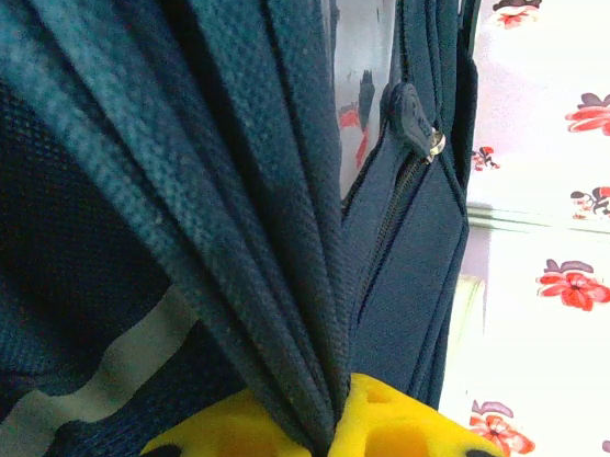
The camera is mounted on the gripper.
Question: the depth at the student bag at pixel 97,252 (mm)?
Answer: 82

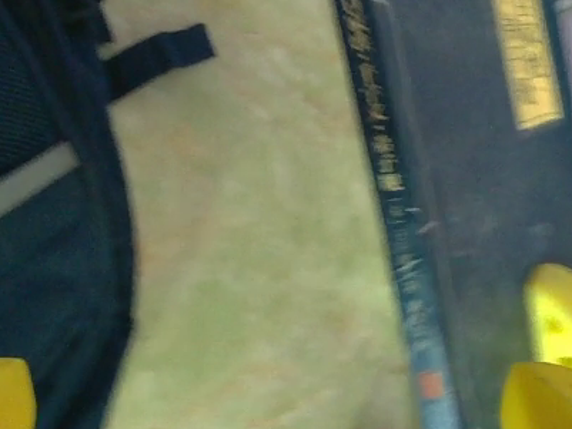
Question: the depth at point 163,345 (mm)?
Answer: 320

